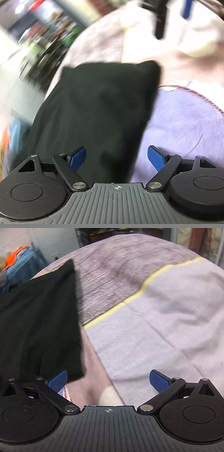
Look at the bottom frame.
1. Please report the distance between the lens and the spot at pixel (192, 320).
Estimated at 18.3 cm.
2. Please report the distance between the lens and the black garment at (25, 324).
Estimated at 24.8 cm.
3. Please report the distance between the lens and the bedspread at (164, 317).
Estimated at 20.1 cm.
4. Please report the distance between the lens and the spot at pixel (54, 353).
Estimated at 20.1 cm.
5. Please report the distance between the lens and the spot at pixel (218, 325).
Estimated at 16.7 cm.
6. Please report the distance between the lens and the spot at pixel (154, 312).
Estimated at 21.2 cm.
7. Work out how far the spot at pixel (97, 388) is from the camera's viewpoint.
The spot at pixel (97, 388) sits about 17.0 cm away.
